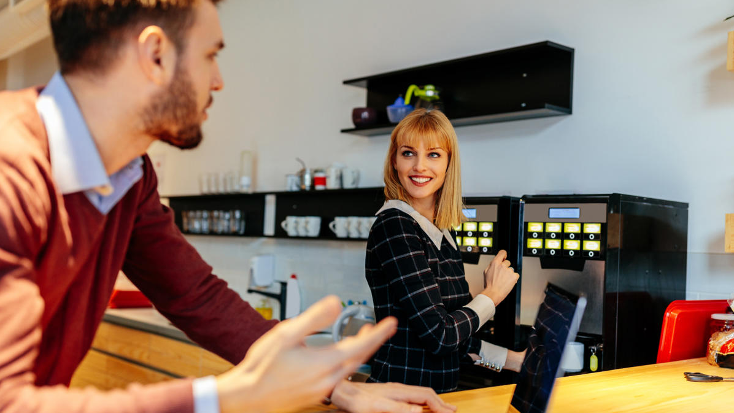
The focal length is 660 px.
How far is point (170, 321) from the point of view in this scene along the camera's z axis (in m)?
1.24

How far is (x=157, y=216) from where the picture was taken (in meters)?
1.12

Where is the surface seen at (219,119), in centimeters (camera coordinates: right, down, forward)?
(-107, -63, 480)

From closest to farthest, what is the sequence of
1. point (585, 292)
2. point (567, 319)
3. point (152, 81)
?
point (152, 81)
point (567, 319)
point (585, 292)

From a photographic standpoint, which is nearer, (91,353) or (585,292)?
(585,292)

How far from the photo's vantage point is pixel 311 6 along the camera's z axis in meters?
4.08

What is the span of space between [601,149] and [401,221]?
1.30m

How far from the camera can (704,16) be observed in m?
2.42

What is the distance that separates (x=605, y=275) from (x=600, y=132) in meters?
0.80

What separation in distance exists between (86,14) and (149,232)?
16.0 inches

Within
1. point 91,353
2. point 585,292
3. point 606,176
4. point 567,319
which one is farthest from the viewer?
point 91,353

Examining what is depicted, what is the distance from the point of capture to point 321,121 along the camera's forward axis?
3.95 metres

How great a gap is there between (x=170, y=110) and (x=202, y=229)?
12.6 feet

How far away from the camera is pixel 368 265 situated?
180cm

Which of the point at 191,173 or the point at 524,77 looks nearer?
the point at 524,77

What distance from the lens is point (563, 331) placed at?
1.01 meters

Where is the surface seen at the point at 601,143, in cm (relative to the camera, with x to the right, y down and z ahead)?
(95, -26, 268)

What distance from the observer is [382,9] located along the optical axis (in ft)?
11.9

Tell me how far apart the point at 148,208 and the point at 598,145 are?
2.08 meters

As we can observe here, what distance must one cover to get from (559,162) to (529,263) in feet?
2.10

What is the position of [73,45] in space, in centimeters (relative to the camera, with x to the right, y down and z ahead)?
(-37, -20, 83)

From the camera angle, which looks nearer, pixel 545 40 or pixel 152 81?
pixel 152 81

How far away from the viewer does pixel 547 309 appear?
1157mm
